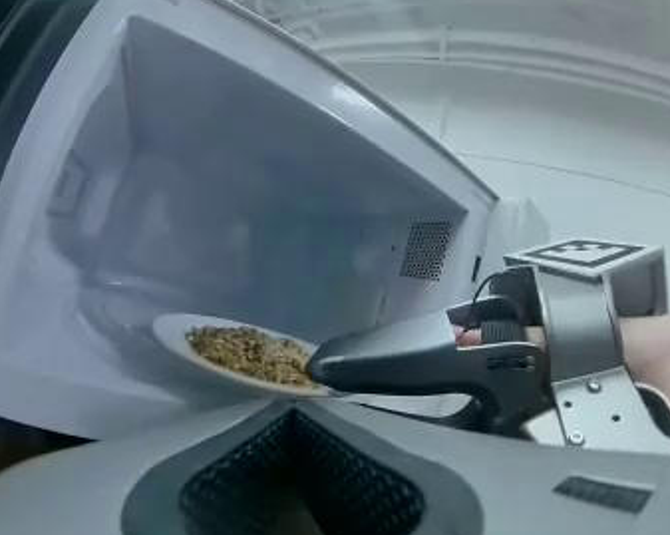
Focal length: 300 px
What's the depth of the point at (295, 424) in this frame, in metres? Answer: ~0.098 m
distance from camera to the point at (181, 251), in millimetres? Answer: ~367 mm
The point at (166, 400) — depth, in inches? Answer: ~5.1 in
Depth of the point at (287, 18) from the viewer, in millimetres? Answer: ~2254 mm
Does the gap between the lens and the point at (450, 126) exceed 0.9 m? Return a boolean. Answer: true
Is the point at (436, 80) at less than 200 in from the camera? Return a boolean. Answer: true
